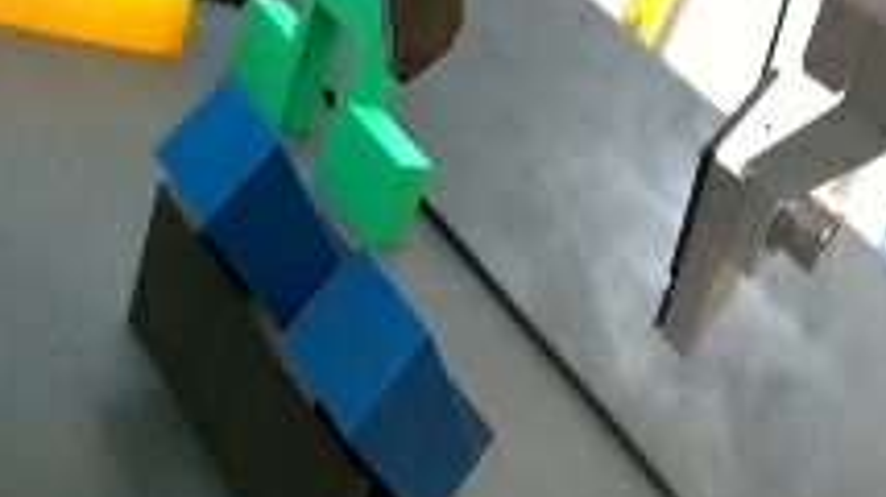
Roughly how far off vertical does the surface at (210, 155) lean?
38°.
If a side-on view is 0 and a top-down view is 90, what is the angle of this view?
22°.
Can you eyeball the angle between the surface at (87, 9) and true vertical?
1°.
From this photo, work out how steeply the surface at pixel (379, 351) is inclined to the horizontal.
51°.
